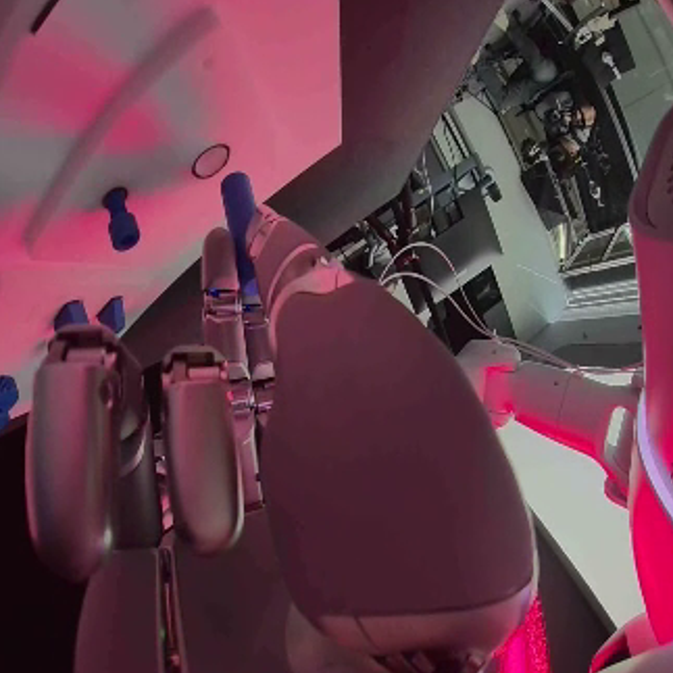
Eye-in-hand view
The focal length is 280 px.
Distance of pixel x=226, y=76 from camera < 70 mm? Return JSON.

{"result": false}

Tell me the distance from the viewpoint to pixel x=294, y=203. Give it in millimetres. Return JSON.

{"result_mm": 279}

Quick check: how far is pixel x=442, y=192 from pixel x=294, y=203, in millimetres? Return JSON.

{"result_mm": 1303}

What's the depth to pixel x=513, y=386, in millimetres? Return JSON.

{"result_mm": 403}

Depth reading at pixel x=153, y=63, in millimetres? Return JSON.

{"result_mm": 62}

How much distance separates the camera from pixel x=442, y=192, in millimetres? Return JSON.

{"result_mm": 1332}

